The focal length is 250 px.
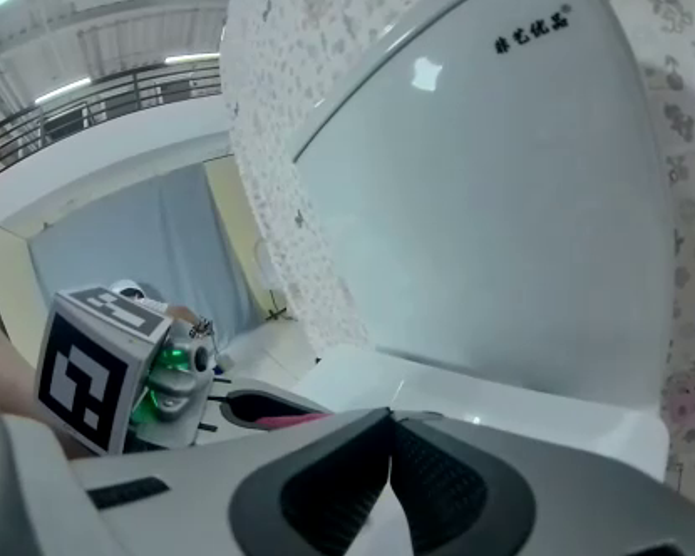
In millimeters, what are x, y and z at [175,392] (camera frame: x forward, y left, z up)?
(130, 102, -65)

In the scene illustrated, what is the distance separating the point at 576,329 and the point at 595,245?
0.06m

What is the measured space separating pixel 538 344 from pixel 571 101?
0.564 ft

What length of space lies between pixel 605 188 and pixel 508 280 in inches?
3.63

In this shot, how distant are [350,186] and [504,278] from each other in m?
0.18

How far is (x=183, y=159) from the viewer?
280.8cm

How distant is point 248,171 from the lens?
1263 mm

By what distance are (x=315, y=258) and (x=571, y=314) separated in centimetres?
90.9

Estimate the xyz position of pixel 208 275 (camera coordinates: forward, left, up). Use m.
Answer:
(2.377, 1.353, 0.029)

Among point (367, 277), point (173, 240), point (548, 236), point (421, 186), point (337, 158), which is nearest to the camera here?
point (548, 236)

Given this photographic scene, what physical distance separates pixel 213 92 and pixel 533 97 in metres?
4.34

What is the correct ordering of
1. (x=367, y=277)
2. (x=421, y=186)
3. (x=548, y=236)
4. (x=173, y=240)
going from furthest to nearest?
(x=173, y=240) > (x=367, y=277) > (x=421, y=186) > (x=548, y=236)

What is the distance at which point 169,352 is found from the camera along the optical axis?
0.497 feet

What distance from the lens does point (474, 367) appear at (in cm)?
22.7

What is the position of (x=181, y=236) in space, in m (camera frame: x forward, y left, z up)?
(2.272, 1.594, 0.393)

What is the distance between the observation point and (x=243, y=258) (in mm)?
2506

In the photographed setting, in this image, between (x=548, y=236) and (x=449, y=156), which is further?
(x=449, y=156)

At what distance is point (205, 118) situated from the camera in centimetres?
285.5

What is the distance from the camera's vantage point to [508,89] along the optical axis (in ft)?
0.36

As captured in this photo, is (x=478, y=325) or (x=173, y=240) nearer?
(x=478, y=325)

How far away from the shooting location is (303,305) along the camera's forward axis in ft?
4.46

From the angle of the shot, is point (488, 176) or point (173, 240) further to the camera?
point (173, 240)

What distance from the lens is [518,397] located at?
0.14 metres
